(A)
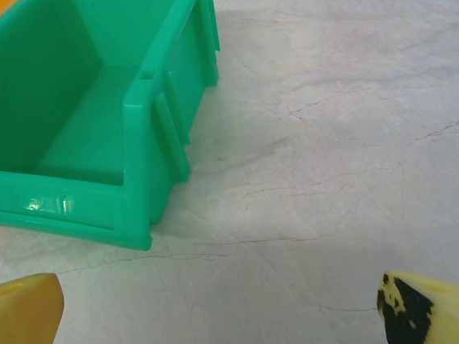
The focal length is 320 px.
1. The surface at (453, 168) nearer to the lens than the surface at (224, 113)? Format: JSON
{"result": true}
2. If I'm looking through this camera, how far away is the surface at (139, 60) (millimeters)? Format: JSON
{"result_mm": 267}
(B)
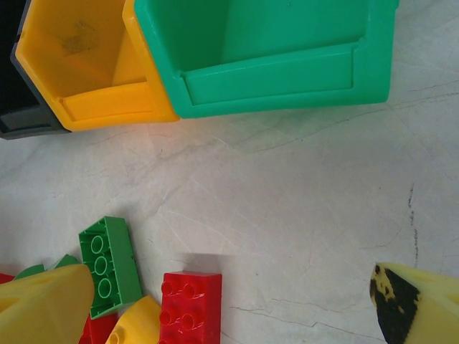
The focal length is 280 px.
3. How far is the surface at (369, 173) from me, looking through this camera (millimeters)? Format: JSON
{"result_mm": 150}
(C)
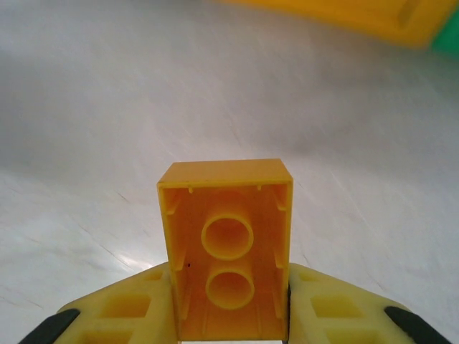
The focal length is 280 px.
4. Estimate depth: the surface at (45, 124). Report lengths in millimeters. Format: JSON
{"result_mm": 204}
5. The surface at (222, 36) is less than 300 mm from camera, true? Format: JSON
{"result": true}
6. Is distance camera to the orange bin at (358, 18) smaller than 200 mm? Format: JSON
{"result": true}
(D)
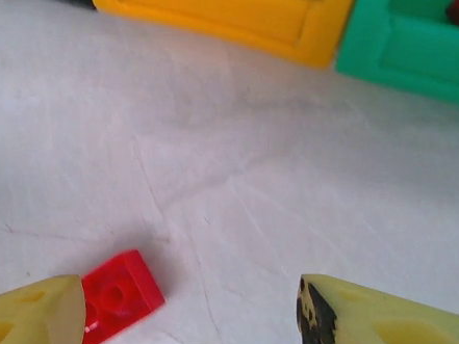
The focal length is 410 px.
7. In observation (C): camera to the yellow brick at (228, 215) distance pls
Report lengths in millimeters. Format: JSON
{"result_mm": 75}
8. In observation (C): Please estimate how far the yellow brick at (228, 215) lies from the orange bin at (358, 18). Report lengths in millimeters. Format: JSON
{"result_mm": 119}
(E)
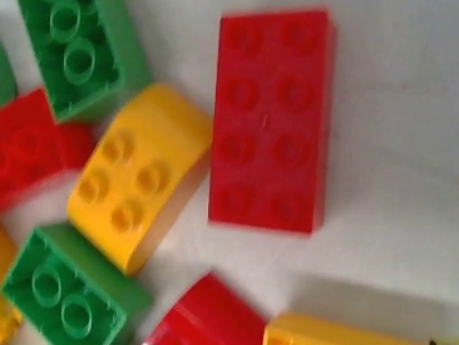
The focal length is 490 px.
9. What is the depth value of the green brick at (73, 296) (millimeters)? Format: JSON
{"result_mm": 167}
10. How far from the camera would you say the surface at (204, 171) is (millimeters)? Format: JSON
{"result_mm": 167}
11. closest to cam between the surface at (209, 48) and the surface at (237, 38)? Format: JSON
{"result": "surface at (237, 38)"}
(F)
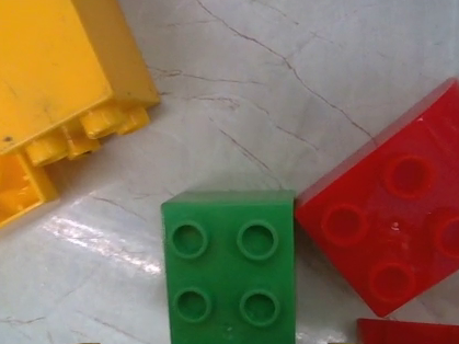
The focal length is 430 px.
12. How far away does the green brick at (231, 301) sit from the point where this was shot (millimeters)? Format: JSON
{"result_mm": 99}
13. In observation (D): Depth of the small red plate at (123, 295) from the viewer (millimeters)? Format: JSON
{"result_mm": 191}
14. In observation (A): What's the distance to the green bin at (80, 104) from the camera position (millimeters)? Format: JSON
{"result_mm": 248}
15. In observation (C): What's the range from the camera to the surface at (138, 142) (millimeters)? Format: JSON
{"result_mm": 192}
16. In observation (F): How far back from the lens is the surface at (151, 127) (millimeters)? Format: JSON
{"result_mm": 121}
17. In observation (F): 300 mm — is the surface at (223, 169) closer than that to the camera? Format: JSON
{"result": true}
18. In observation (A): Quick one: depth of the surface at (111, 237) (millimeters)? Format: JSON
{"result_mm": 143}
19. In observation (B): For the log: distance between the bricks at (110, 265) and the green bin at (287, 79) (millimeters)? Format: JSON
{"result_mm": 170}
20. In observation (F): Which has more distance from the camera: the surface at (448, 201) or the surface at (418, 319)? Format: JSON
{"result": "surface at (418, 319)"}
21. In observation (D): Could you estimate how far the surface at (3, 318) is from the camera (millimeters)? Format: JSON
{"result_mm": 69}
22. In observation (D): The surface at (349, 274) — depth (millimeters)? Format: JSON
{"result_mm": 198}
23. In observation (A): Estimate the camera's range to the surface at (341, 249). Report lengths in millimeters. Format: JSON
{"result_mm": 160}
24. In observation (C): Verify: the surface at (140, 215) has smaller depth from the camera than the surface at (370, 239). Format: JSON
{"result": false}
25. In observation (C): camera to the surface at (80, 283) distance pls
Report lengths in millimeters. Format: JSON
{"result_mm": 209}
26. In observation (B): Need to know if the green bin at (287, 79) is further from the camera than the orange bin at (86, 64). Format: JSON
{"result": false}
